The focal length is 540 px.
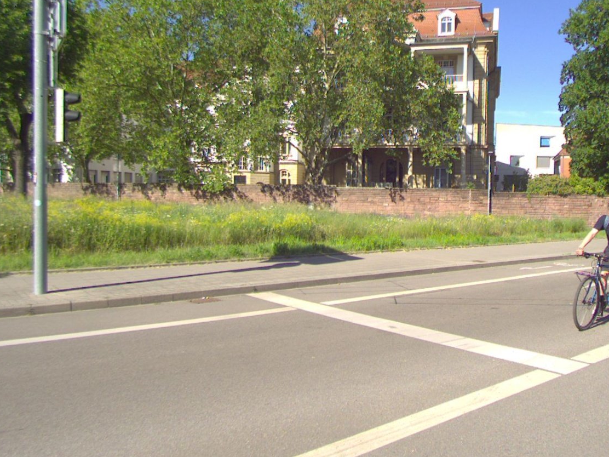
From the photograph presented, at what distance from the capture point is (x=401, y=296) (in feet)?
30.7

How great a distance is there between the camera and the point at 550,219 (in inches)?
1141

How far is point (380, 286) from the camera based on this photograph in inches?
418

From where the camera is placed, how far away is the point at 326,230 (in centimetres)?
1725

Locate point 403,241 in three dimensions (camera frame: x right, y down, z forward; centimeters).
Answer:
(315, 40, 1694)

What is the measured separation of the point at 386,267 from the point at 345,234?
4.79 metres

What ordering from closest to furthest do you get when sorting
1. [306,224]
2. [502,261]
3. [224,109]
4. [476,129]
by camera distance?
[502,261] < [306,224] < [224,109] < [476,129]

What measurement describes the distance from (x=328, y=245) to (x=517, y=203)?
2301cm

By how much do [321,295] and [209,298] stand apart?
1898 mm

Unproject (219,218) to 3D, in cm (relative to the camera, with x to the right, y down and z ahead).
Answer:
(-250, -28, 1657)

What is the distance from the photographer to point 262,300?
8.99 m

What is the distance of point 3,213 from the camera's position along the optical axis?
12.3 metres

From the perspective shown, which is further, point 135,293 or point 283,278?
point 283,278

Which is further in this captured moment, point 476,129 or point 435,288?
point 476,129

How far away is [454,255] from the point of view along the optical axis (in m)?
15.4

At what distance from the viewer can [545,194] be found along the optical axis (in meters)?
34.1

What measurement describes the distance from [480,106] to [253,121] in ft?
74.9

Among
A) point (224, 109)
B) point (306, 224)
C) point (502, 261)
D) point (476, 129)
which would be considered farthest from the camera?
point (476, 129)

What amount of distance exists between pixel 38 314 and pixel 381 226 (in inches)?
497

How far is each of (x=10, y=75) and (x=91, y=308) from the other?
17289 millimetres

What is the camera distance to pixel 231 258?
43.0ft

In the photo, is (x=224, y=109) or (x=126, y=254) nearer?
(x=126, y=254)

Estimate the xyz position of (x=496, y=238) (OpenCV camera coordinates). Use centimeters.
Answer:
(726, 37, 1997)
